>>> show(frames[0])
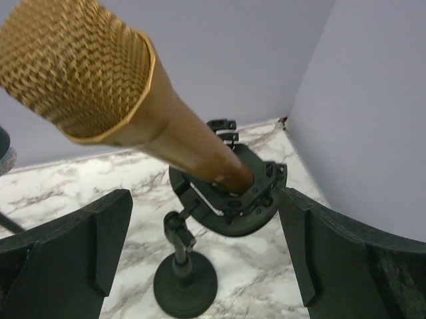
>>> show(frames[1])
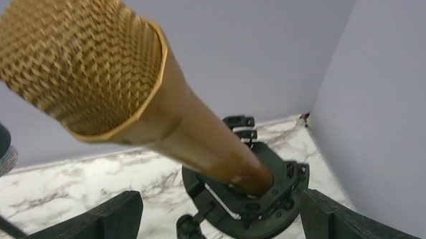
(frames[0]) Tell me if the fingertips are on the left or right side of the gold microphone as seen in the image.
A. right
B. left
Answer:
A
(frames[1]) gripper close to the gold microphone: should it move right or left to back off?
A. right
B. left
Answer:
A
